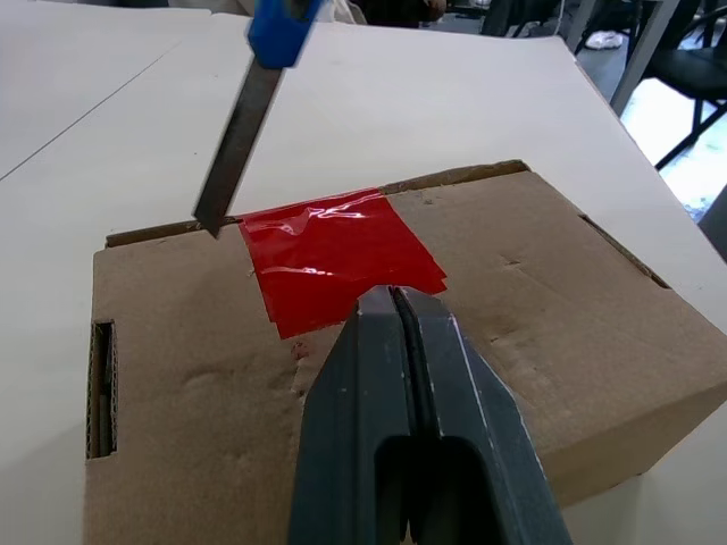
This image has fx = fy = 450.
closest to lens, the surface at column 142, row 413 or the surface at column 94, row 310:
surface at column 142, row 413
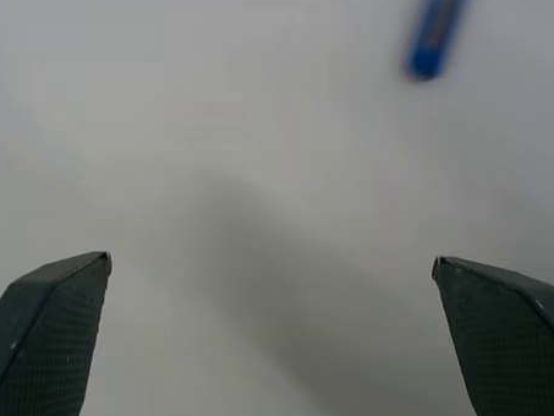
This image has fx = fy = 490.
closest to lens, the surface at column 104, row 262 or the surface at column 53, row 410:
surface at column 53, row 410
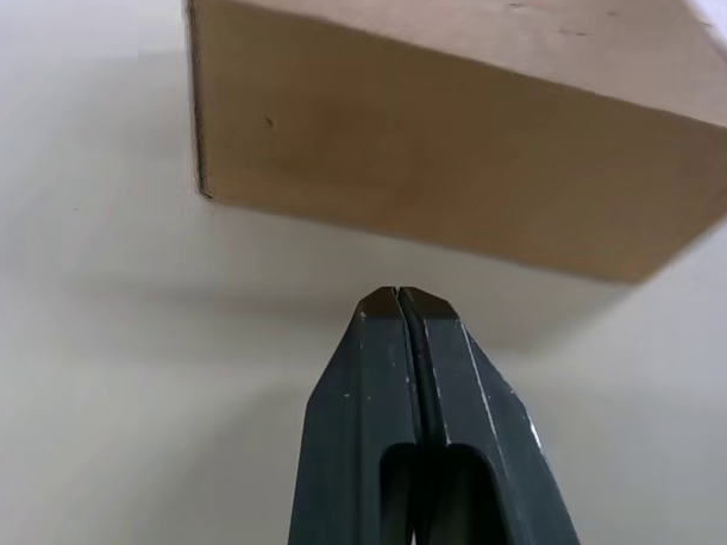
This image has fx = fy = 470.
closest to lens, the surface at column 288, row 6 or the surface at column 508, row 400:
surface at column 508, row 400
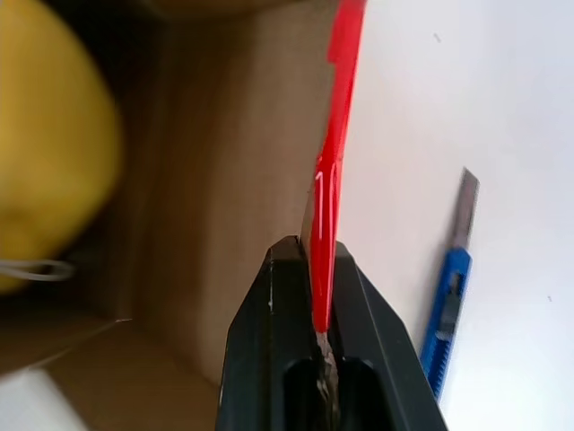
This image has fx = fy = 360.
closest to lens, the surface at column 303, row 250 or the surface at column 210, row 177:
surface at column 303, row 250
